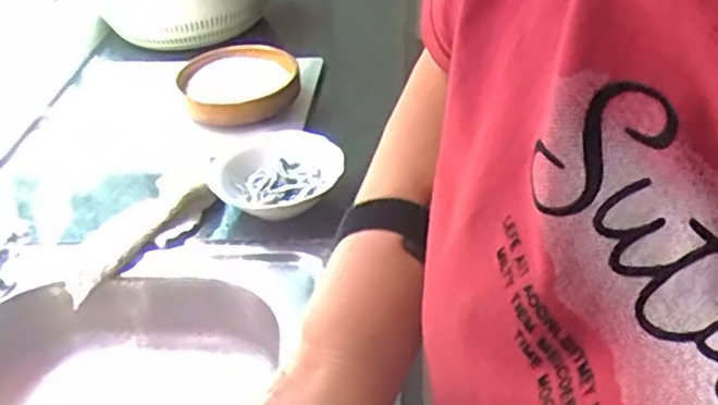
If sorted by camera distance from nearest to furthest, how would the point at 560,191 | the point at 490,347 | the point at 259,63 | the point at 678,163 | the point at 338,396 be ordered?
the point at 678,163, the point at 560,191, the point at 490,347, the point at 338,396, the point at 259,63

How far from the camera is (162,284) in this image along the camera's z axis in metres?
0.696

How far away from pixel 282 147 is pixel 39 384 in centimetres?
34.8

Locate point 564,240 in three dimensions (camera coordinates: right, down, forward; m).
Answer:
(0.060, 0.011, 0.202)

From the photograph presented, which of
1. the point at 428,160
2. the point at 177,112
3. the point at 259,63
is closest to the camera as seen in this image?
the point at 428,160

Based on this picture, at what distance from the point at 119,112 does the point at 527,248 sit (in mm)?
972

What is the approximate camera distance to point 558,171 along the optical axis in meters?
0.204

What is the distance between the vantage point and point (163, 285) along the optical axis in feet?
2.283

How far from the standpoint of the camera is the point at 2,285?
27.36 inches

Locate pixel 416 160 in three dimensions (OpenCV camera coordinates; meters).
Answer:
(0.030, -0.022, 0.365)

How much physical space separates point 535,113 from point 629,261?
62 millimetres

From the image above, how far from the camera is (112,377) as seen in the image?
0.700 metres

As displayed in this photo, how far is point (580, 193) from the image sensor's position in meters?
0.200

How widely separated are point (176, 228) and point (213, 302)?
86mm

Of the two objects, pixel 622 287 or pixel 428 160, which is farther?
pixel 428 160

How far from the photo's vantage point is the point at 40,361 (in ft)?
2.289

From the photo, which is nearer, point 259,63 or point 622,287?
point 622,287

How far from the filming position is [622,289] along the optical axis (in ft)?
0.624

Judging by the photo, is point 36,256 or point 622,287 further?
point 36,256

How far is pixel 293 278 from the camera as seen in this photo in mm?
655

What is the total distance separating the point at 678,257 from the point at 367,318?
0.176m

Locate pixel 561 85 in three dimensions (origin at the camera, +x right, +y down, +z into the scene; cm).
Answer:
(5.9, -3.4, 20.2)

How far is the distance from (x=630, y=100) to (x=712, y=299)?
55 millimetres
